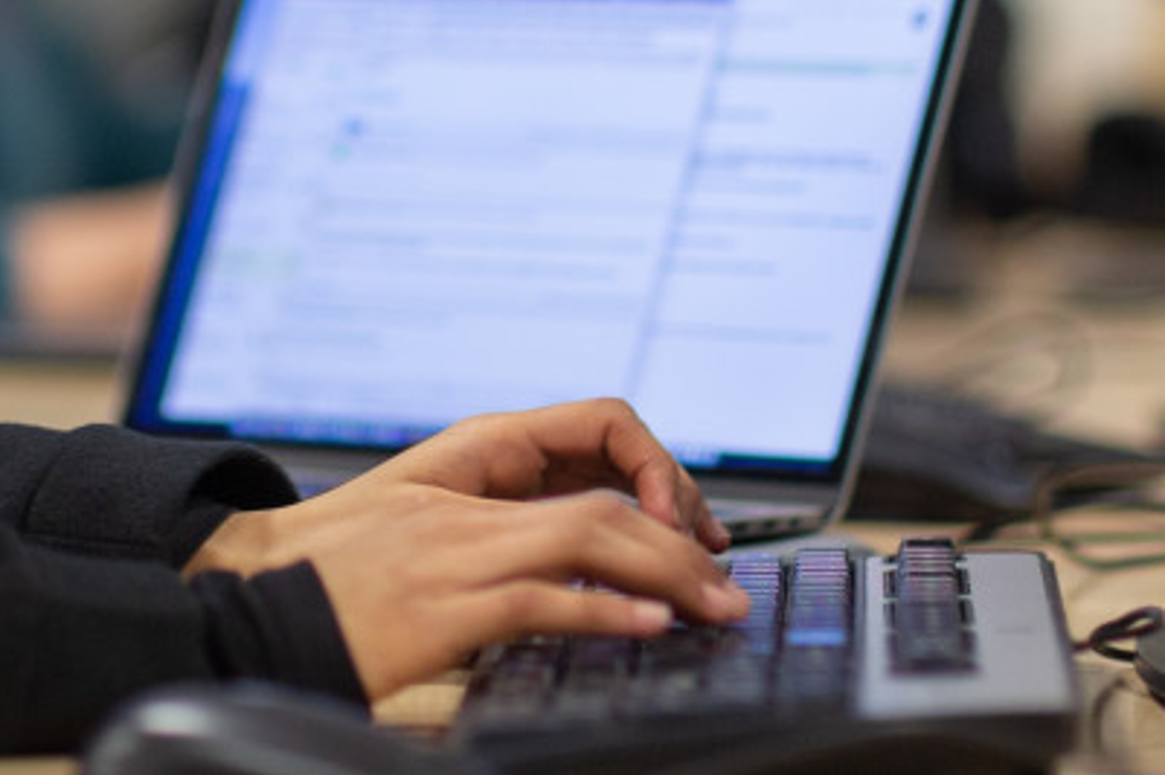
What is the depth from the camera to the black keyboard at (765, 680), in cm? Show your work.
Edges: (468, 684), (1074, 673)
True size across the view ≈ 16.8 cm
Apparent size = sqrt((1074 - 468)^2 + (684 - 673)^2) = 606 px
Focal length ≈ 7050 px
Distance from the camera = focal length * true size / apparent size = 7050 * 16.8 / 606 = 195.4 cm
